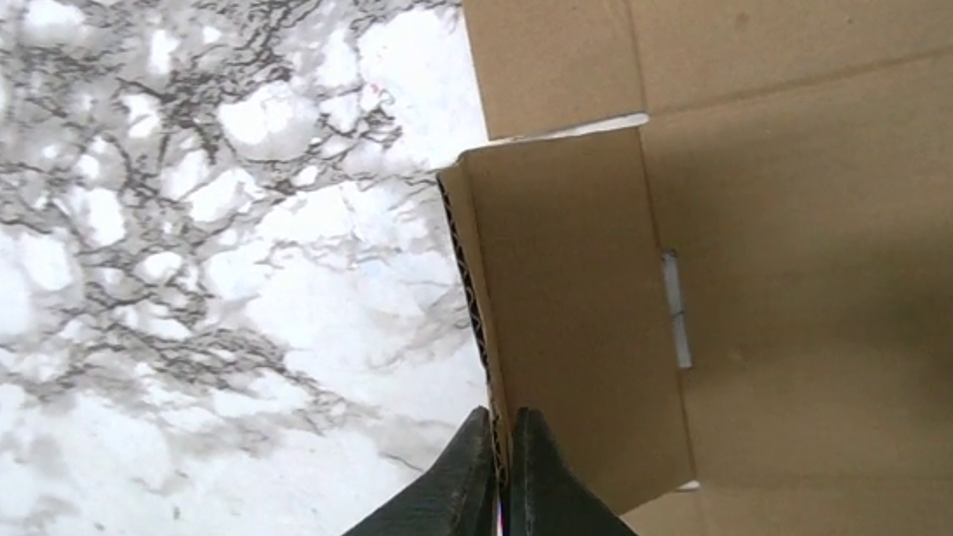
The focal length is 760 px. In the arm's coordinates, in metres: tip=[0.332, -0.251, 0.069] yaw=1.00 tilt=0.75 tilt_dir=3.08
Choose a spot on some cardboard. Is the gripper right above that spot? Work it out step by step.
Cardboard: pixel (946, 167)
Going straight down, the gripper lands at: (537, 404)
Offset right in the image ≈ 0.074 m
Offset up in the image ≈ 0.049 m
Image right, in the arm's axes = (cos(yaw), sin(yaw)) = (cos(1.00), sin(1.00)) = (0.540, 0.841)
Image up, in the arm's axes = (-sin(yaw), cos(yaw)) = (-0.841, 0.540)
Move = offset right × image right + offset up × image up = 0.074 × (0.540, 0.841) + 0.049 × (-0.841, 0.540) = (-0.001, 0.089) m
Target = tip + move = (0.332, -0.251) + (-0.001, 0.089) = (0.331, -0.162) m
Length of the move = √((-0.001)² + 0.089²) = 0.089 m
Lined up (within 0.02 m)? 0.089 ≥ 0.02, so no
